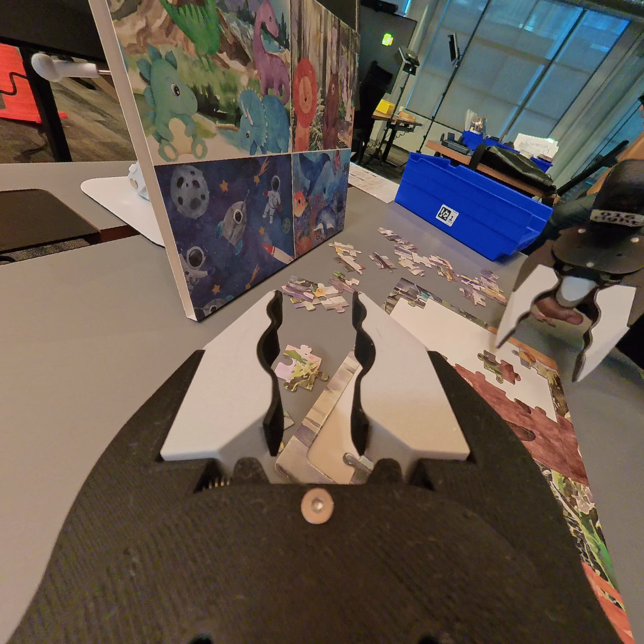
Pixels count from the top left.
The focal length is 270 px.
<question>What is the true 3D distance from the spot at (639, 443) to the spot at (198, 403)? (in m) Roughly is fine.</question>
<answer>0.42 m</answer>
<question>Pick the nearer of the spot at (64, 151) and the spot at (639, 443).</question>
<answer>the spot at (639, 443)</answer>
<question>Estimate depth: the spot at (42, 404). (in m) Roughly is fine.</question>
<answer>0.15 m</answer>
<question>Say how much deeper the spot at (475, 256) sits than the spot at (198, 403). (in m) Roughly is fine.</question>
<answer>0.46 m</answer>
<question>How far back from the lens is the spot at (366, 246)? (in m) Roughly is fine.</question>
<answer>0.42 m</answer>
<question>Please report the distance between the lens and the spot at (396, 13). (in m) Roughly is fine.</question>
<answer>4.42 m</answer>
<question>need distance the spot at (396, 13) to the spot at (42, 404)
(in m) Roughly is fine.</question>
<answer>6.79 m</answer>
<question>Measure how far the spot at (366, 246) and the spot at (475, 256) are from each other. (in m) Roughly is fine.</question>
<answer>0.26 m</answer>
